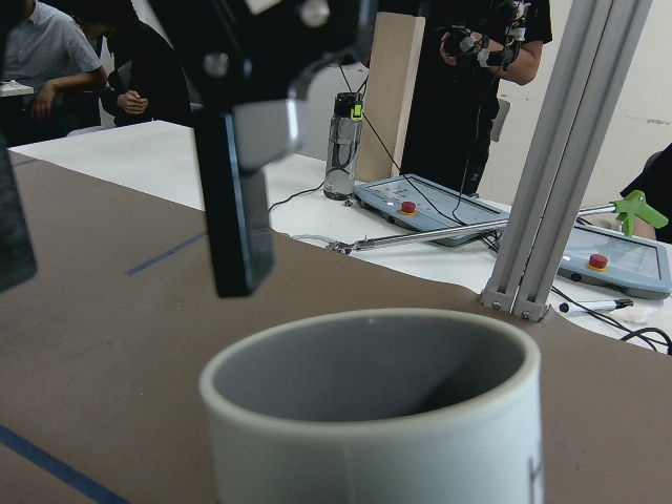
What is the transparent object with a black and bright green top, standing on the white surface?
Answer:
A water bottle
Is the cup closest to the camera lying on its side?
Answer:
No, the cup closest to the camera is standing upright.
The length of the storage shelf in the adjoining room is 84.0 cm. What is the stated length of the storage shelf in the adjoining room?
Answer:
84.0 cm
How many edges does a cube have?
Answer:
Twelve edges
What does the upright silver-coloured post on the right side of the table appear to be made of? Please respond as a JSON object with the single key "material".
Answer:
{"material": "metal"}
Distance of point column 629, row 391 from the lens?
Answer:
456 mm
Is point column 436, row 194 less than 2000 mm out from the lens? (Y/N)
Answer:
Y
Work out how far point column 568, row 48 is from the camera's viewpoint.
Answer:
426 mm
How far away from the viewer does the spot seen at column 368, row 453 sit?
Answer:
78 mm
